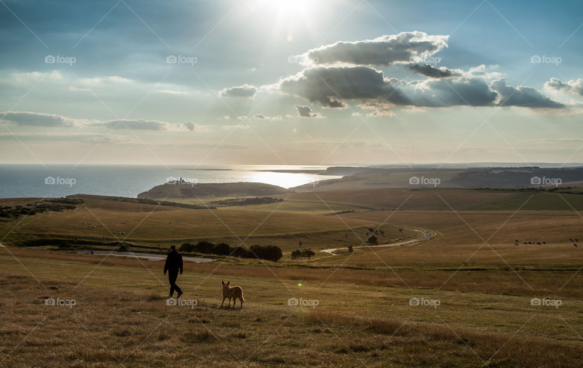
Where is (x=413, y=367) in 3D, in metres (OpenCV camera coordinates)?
(3.54, 5.33, 10.41)

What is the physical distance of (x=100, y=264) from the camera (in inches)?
1879

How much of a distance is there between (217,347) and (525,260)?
206 feet

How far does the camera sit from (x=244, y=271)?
1916 inches

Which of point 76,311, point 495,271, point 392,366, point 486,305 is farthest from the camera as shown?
point 495,271

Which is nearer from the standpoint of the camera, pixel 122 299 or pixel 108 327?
pixel 108 327

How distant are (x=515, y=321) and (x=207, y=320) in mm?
15872

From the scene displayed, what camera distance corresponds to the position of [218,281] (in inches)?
1342

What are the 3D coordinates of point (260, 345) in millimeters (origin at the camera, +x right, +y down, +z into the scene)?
(-1050, 5422, 12070)

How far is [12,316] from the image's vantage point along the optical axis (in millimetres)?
14570

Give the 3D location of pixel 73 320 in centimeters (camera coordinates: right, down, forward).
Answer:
(-877, 551, 1449)

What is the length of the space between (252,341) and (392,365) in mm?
4772

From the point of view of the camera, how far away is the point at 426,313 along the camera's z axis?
20703mm

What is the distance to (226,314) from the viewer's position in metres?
16.5

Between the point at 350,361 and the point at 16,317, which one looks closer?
the point at 350,361

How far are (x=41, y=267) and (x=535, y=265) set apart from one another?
6435 cm

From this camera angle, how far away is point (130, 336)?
12.5 metres

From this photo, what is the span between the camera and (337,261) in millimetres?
78375

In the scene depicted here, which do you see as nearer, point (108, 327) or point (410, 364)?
point (410, 364)

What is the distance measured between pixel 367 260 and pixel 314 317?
202 feet

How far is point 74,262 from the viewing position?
1887 inches

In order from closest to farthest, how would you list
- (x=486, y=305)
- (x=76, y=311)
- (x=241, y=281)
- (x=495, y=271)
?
1. (x=76, y=311)
2. (x=486, y=305)
3. (x=241, y=281)
4. (x=495, y=271)

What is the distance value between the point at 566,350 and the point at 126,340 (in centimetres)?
1463
